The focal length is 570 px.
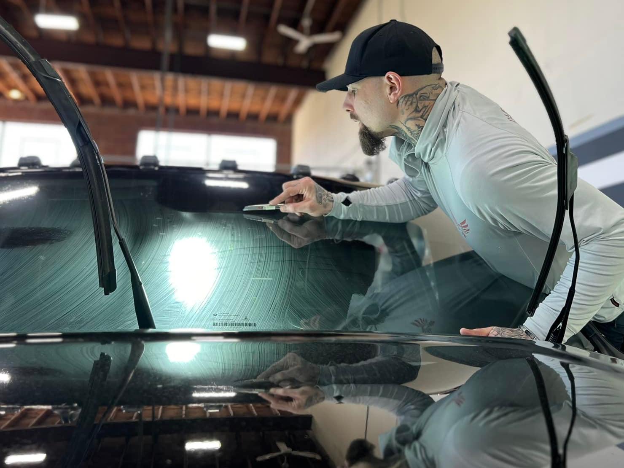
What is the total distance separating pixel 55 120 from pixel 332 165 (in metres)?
4.78

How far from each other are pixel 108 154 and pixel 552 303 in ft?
44.6

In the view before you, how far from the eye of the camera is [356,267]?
4.08 feet

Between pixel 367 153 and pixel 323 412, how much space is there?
3.70 ft

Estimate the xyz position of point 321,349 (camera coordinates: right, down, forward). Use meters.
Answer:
(0.01, 0.17, 0.83)

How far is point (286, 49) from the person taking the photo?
10476 millimetres

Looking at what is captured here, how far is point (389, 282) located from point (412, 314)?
11cm

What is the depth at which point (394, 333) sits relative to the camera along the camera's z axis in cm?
94

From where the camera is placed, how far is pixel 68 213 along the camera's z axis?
4.16 ft

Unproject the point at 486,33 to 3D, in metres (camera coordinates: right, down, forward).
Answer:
(1.43, -1.65, 4.60)

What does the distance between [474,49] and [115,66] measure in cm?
737

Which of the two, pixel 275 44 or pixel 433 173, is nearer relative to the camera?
pixel 433 173

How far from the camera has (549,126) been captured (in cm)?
378

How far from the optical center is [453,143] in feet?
4.16

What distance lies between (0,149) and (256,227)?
41.3 ft

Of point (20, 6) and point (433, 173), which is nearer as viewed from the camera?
point (433, 173)

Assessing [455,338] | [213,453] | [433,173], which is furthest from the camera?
[433,173]

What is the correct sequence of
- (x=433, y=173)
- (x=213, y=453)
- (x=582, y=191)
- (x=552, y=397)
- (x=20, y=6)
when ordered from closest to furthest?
(x=213, y=453) → (x=552, y=397) → (x=582, y=191) → (x=433, y=173) → (x=20, y=6)

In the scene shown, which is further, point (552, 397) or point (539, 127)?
point (539, 127)

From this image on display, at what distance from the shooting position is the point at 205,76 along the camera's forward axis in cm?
1036

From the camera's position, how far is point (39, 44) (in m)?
9.87

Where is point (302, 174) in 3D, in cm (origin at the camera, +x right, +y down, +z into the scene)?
(-3, -16, 155)

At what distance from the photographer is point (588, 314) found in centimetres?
110
